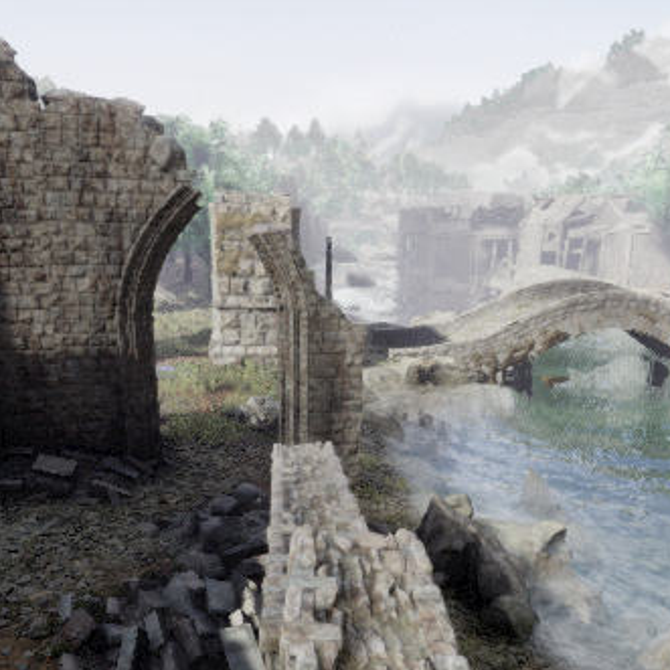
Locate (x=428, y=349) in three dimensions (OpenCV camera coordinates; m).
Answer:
(3.97, 0.70, 26.84)

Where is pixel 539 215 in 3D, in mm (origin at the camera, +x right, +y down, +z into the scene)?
(23477, -13237, 73550)

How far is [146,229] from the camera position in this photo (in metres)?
12.5

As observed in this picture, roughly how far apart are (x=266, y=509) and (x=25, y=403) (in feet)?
17.6

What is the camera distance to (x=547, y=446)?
74.2ft

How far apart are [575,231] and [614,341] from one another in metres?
25.3

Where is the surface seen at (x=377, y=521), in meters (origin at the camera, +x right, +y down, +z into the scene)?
(0.92, 3.91, 13.11)

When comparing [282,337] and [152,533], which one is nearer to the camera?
[152,533]

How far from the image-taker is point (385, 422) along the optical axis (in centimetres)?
2013

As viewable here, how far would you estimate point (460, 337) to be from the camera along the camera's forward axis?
29708mm

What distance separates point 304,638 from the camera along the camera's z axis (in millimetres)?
2995

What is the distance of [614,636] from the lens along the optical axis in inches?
423

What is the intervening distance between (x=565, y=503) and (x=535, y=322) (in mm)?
12941

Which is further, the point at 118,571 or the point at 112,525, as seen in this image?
the point at 112,525

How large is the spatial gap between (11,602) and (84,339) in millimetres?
5572

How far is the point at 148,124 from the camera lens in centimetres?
1238

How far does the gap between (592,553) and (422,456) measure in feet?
19.4

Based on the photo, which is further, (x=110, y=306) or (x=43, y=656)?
(x=110, y=306)

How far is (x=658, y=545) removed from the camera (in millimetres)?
15410

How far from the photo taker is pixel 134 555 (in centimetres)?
1002

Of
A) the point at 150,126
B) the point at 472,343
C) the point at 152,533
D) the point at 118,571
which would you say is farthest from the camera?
the point at 472,343

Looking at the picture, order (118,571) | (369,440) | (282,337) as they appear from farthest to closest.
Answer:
(369,440)
(282,337)
(118,571)

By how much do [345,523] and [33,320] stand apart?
8.89 metres
